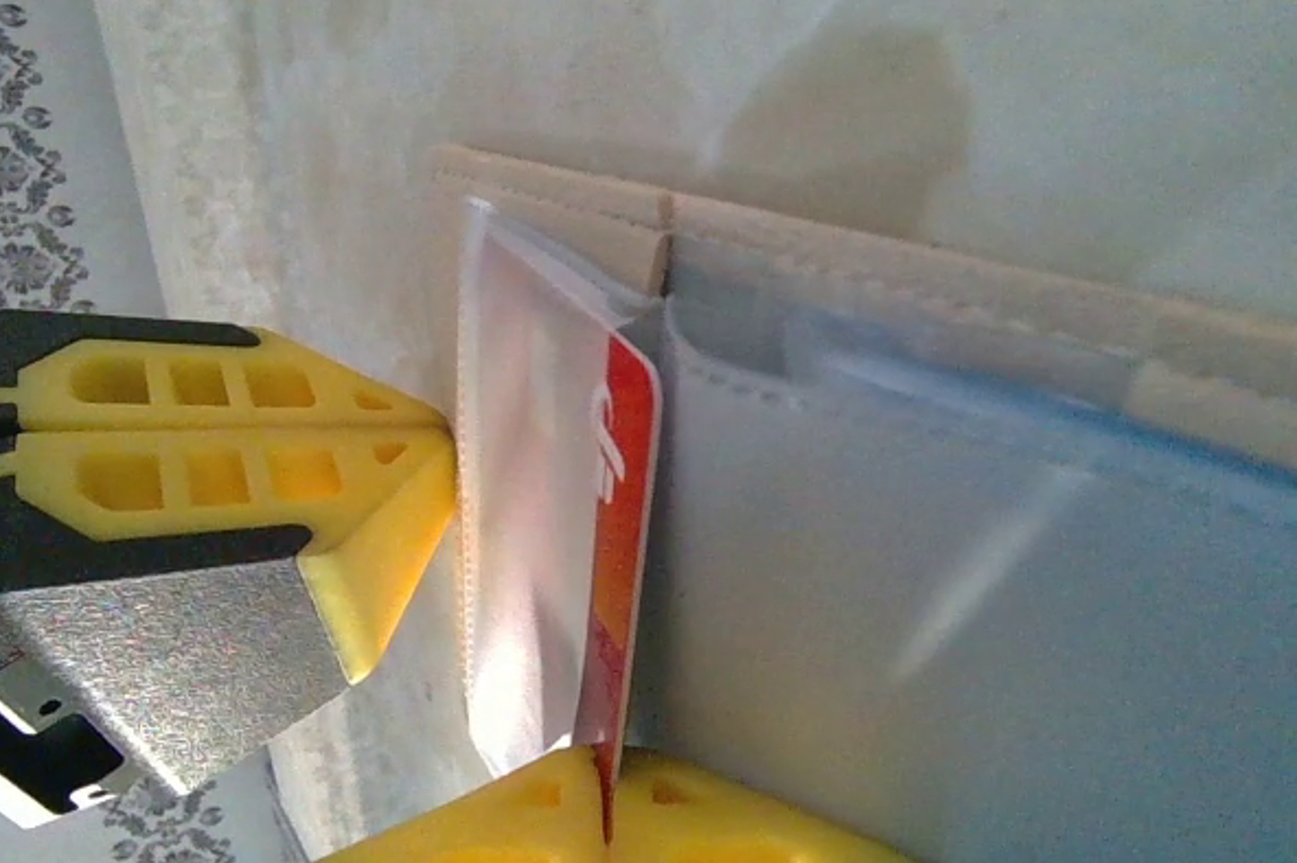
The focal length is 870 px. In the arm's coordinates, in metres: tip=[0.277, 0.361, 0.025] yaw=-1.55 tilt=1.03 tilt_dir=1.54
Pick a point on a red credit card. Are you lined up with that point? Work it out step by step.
Red credit card: at (629, 504)
Going straight down, the gripper lands at: (698, 751)
Gap right in the image ~ -0.006 m
Gap up in the image ~ 0.031 m
Image right, in the arm's axes = (cos(yaw), sin(yaw)) = (cos(-1.55), sin(-1.55)) = (0.021, -1.000)
Image up, in the arm's axes = (-sin(yaw), cos(yaw)) = (1.000, 0.021)
Move = gap right * image right + gap up * image up = -0.006 * (0.021, -1.000) + 0.031 * (1.000, 0.021) = (0.031, 0.007) m
New position = tip + move = (0.277, 0.361) + (0.031, 0.007) = (0.308, 0.368) m
Distance to move = sqrt(0.031**2 + 0.007**2) = 0.032 m
Lined up (within 0.02 m)? 0.032 >= 0.02, so no
